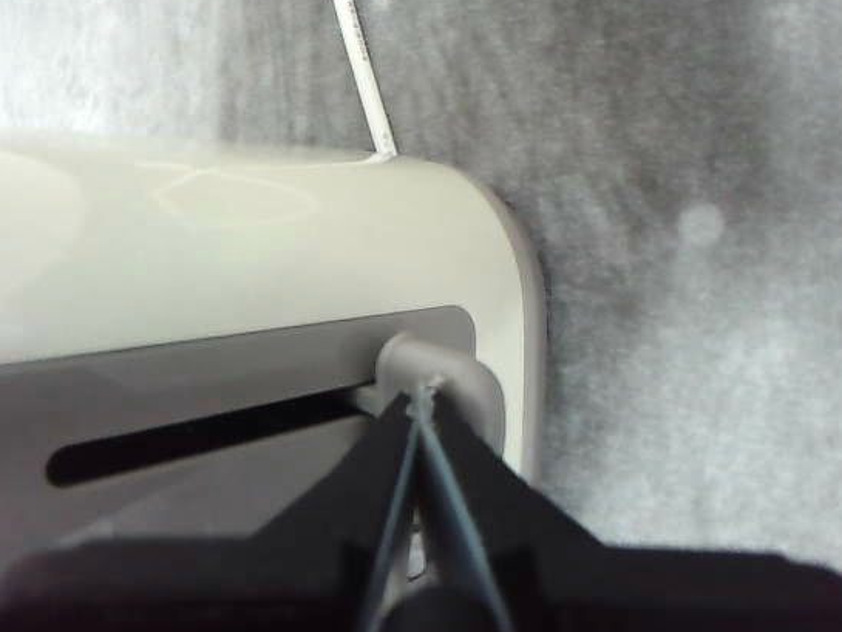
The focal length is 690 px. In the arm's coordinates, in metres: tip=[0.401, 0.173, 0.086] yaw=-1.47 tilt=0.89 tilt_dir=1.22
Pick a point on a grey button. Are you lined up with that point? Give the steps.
Grey button: pixel (428, 368)
Going straight down, the gripper lands at: (674, 362)
Offset right in the image ≈ -0.016 m
Offset up in the image ≈ 0.004 m
Image right, in the arm's axes = (cos(yaw), sin(yaw)) = (cos(-1.47), sin(-1.47)) = (0.101, -0.995)
Image up, in the arm's axes = (-sin(yaw), cos(yaw)) = (0.995, 0.101)
Move = offset right × image right + offset up × image up = -0.016 × (0.101, -0.995) + 0.004 × (0.995, 0.101) = (0.002, 0.016) m
New position = tip + move = (0.401, 0.173) + (0.002, 0.016) = (0.403, 0.189) m
Length of the move = √(0.002² + 0.016²) = 0.016 m
Lined up (within 0.02 m)? 0.016 < 0.02, so yes
